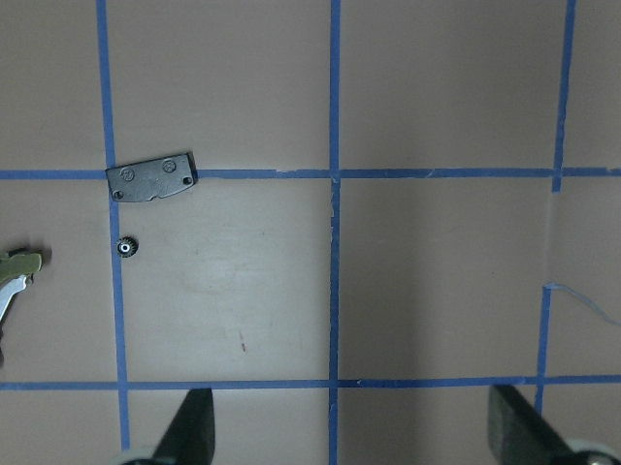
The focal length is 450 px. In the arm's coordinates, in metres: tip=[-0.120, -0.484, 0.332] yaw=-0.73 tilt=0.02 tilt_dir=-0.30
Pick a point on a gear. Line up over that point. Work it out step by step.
Gear: pixel (126, 248)
Going straight down, the gripper lands at: (322, 253)
Offset right in the image ≈ -0.213 m
Offset up in the image ≈ 0.012 m
Image right, in the arm's axes = (cos(yaw), sin(yaw)) = (cos(-0.73), sin(-0.73)) = (0.745, -0.667)
Image up, in the arm's axes = (-sin(yaw), cos(yaw)) = (0.667, 0.745)
Move = offset right × image right + offset up × image up = -0.213 × (0.745, -0.667) + 0.012 × (0.667, 0.745) = (-0.151, 0.151) m
Target = tip + move = (-0.120, -0.484) + (-0.151, 0.151) = (-0.271, -0.333) m
Distance to move = √((-0.151)² + 0.151²) = 0.214 m
Already lined up (within 0.02 m)? 0.214 ≥ 0.02, so no
